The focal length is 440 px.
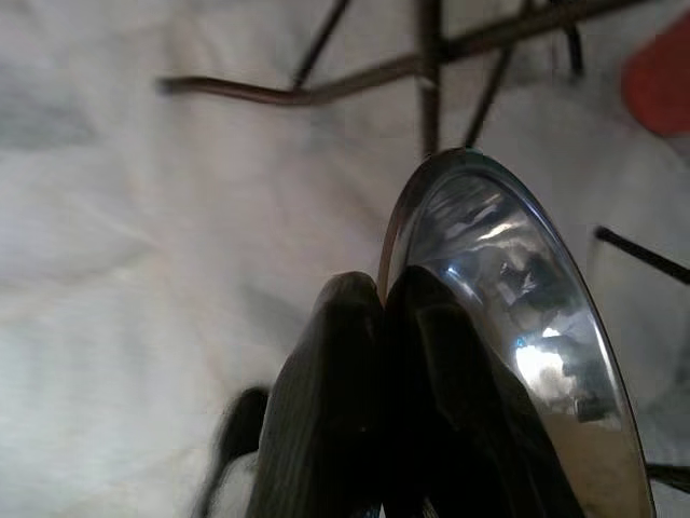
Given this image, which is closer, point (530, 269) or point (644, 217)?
point (530, 269)

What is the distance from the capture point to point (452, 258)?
16.6 centimetres

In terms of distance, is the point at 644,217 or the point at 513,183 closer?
the point at 513,183

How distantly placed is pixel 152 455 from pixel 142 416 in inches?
2.11

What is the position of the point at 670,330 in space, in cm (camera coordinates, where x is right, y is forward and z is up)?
(62.8, 84.9, -13.8)

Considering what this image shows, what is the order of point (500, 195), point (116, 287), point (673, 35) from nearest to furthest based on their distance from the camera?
point (500, 195) → point (116, 287) → point (673, 35)

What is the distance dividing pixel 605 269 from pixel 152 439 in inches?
32.31

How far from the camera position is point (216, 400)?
0.61 meters

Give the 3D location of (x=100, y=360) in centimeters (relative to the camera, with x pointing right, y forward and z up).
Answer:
(-33.2, 58.1, -13.5)

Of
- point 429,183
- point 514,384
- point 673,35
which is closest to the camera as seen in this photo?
point 514,384

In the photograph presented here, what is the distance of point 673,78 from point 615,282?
15.19 inches

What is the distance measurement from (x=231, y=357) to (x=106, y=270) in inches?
8.25

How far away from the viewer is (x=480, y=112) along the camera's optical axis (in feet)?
2.16

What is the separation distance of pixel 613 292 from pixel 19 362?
97.1cm

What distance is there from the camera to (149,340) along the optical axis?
0.60 meters

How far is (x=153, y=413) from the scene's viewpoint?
585 mm

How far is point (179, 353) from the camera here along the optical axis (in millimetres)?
604

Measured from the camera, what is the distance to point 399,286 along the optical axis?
88 millimetres

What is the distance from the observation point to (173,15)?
760 mm

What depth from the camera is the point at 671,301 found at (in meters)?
0.85

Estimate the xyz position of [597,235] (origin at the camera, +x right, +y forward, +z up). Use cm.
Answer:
(47.7, 83.2, 4.7)

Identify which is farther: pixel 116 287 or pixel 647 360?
pixel 647 360

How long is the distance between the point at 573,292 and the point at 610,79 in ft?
2.93
